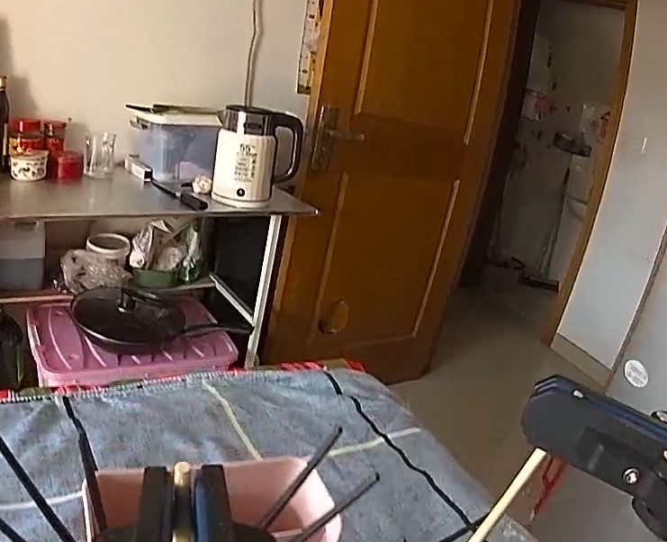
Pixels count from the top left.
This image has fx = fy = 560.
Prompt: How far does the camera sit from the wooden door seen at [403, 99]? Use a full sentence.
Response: The wooden door seen at [403, 99] sits 162 cm from the camera.

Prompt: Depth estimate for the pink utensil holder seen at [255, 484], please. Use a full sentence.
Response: The depth of the pink utensil holder seen at [255, 484] is 34 cm.

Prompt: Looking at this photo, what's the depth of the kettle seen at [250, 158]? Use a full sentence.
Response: The kettle seen at [250, 158] appears at a camera distance of 129 cm.

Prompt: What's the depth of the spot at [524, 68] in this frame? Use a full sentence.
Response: The spot at [524, 68] lies at roughly 321 cm from the camera.

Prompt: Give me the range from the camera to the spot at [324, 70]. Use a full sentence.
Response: The spot at [324, 70] lies at roughly 143 cm from the camera.

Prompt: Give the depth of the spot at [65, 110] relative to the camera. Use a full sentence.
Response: Relative to the camera, the spot at [65, 110] sits at a depth of 138 cm.

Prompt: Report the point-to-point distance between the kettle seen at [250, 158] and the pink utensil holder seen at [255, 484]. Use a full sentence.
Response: The direct distance between the kettle seen at [250, 158] and the pink utensil holder seen at [255, 484] works out to 104 cm.

